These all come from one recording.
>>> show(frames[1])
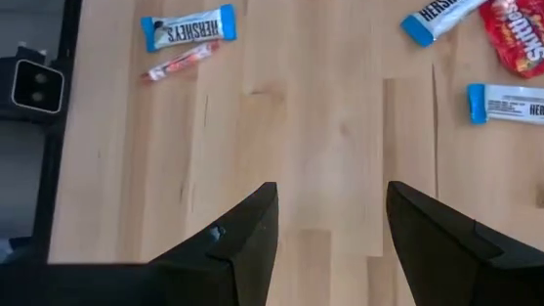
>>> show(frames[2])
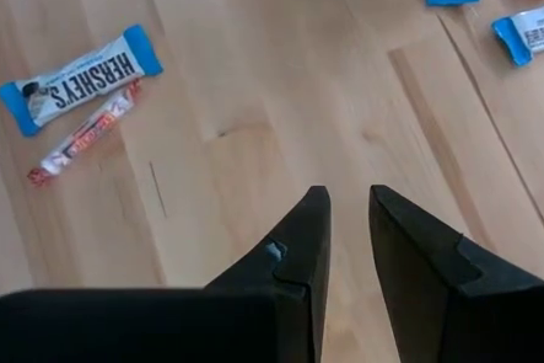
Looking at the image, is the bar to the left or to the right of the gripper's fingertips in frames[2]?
Left.
